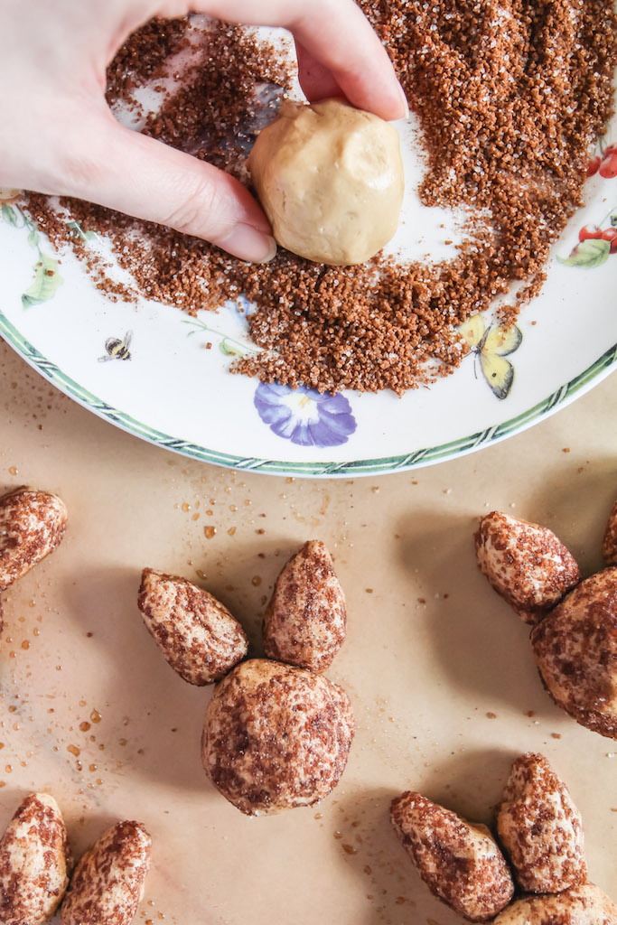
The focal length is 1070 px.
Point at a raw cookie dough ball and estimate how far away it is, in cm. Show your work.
Pixel: (329, 182)
Edge pixels: (297, 104), (361, 263)
Apparent size = √((361 − 297)² + (263 − 104)²) = 171 px
True size ≈ 3.9 cm
Distance = focal length × true size ÷ apparent size = 1070 × 3.9 ÷ 171 = 24.4 cm
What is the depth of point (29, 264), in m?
0.260
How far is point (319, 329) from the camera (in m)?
0.258
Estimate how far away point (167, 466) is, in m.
0.276
